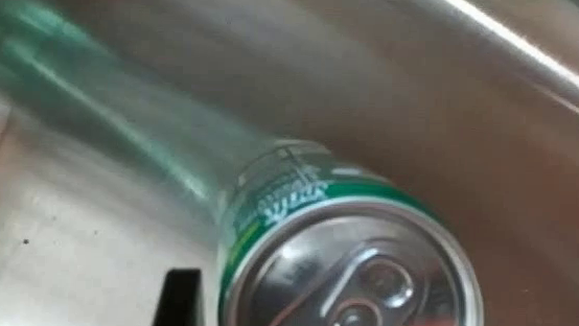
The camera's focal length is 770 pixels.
Prompt: Straight-line distance, the spot at pixel 341,30 to the spot at pixel 425,89, in inches? Digits only.
Response: 1.0

Prompt: So how far away from us is the spot at pixel 238,53 in this picture, in inches? Digits only.
Response: 7.5

Prompt: What's the range from the camera to the spot at pixel 344,8, in inches? Digits only.
Response: 7.5

Prompt: how far the spot at pixel 344,8 from the spot at pixel 238,53
I need it in inches. Digits only.
Response: 1.1

Prompt: Could you estimate how far the spot at pixel 530,62 is from the camera, in inches? Digits only.
Response: 7.7

